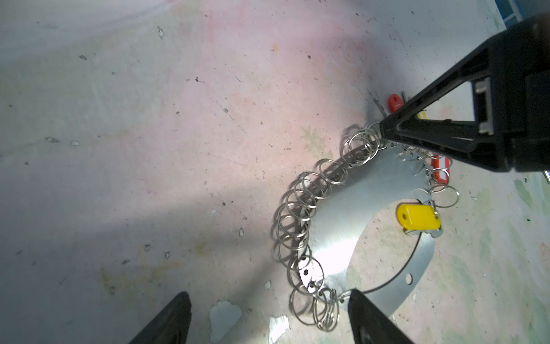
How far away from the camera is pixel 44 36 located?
0.106 meters

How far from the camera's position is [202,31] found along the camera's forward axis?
13.9 centimetres

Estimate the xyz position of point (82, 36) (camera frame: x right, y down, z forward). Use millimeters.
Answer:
(-107, -82, 112)

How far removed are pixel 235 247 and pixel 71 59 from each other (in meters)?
0.136

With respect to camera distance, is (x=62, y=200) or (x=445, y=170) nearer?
(x=62, y=200)

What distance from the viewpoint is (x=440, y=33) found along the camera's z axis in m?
0.261

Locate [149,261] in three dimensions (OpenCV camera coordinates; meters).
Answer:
(-0.064, 0.037, 0.104)

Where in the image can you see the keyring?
(343,227)

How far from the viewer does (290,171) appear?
0.144 metres

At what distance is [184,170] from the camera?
0.118 metres

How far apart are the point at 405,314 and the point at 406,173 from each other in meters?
0.115

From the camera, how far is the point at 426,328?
165 millimetres

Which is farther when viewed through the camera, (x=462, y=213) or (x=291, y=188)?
(x=462, y=213)

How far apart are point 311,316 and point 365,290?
0.051 meters

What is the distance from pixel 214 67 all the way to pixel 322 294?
0.553 ft

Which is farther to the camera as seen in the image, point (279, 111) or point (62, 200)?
point (279, 111)

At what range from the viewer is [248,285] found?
0.120 meters

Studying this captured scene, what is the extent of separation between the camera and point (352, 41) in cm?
19.5
